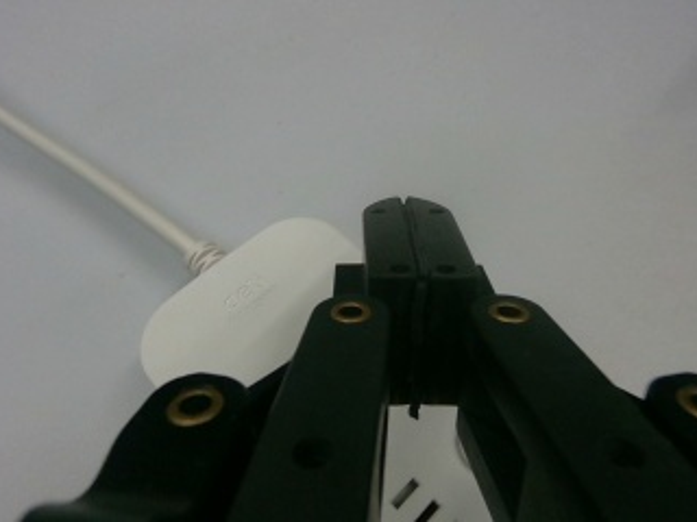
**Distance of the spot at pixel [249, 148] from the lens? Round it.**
21 cm

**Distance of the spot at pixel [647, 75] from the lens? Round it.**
23 cm

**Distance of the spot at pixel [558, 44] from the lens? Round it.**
24 cm

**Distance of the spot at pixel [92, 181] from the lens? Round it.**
19 cm

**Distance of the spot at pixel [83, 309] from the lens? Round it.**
17 cm

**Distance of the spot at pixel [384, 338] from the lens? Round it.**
7 cm

